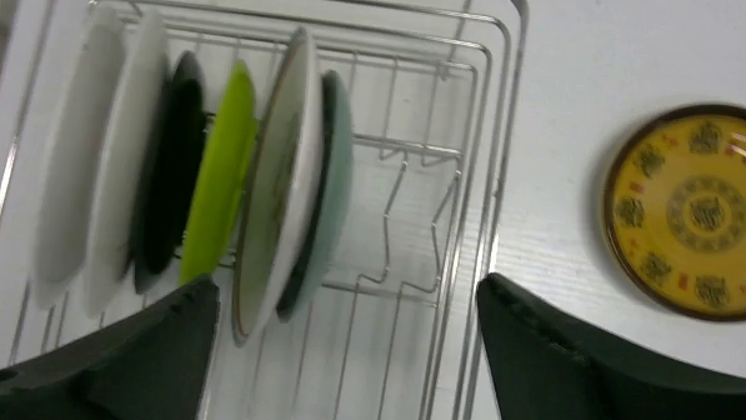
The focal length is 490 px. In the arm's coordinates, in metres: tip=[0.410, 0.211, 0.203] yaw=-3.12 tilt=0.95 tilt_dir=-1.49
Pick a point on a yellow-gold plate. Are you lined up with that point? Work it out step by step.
Yellow-gold plate: at (684, 210)
Spot straight below the gripper: (373, 269)
Gap right in the image ≈ 0.220 m
Gap up in the image ≈ 0.039 m
Image right, in the arm's axes = (cos(yaw), sin(yaw)) = (cos(-3.12), sin(-3.12)) = (-1.000, -0.022)
Image up, in the arm's axes = (-sin(yaw), cos(yaw)) = (0.022, -1.000)
Move = gap right × image right + gap up × image up = 0.220 × (-1.000, -0.022) + 0.039 × (0.022, -1.000) = (-0.219, -0.044) m
Goal = tip + move = (0.410, 0.211) + (-0.219, -0.044) = (0.191, 0.167) m
Distance to move = √((-0.219)² + (-0.044)²) = 0.223 m
Lined up (within 0.02 m)? 0.223 ≥ 0.02, so no
